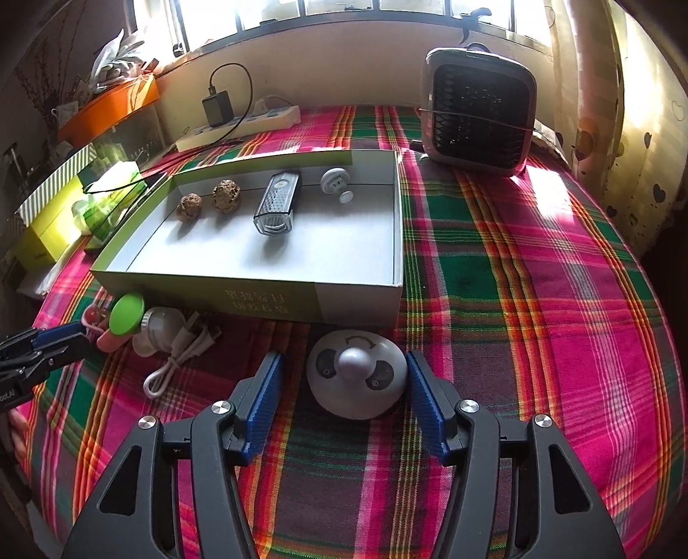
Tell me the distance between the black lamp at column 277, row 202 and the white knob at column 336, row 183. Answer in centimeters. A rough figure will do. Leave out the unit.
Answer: 5
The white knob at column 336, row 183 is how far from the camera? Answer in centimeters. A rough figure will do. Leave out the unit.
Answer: 20
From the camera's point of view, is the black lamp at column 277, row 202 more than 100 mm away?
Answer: yes
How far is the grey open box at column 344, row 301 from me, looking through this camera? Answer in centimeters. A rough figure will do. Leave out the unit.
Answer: 12
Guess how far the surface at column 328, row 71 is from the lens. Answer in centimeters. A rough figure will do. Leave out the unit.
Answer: 39
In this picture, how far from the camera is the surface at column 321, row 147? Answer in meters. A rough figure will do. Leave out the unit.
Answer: 0.30
